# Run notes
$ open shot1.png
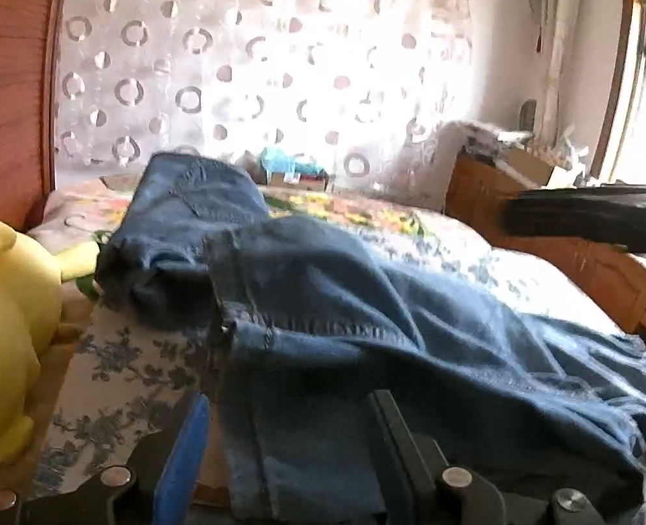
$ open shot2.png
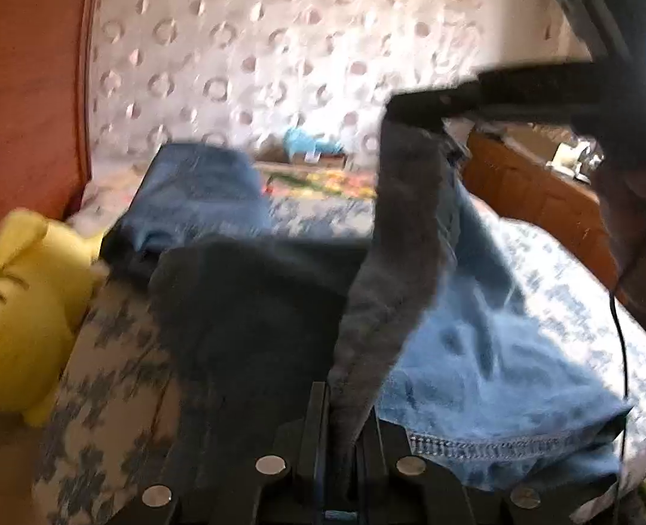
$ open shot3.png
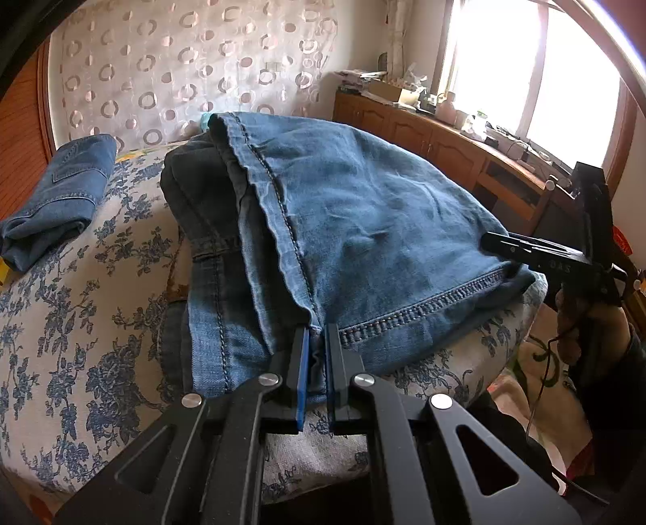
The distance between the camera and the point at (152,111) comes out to 1232 mm.
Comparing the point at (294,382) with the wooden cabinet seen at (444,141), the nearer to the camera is the point at (294,382).
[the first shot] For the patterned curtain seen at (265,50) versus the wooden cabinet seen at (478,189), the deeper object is the wooden cabinet.
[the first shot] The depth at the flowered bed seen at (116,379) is 228 mm.
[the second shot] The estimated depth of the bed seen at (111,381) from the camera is 222 mm.
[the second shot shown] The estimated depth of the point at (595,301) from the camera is 414 mm.
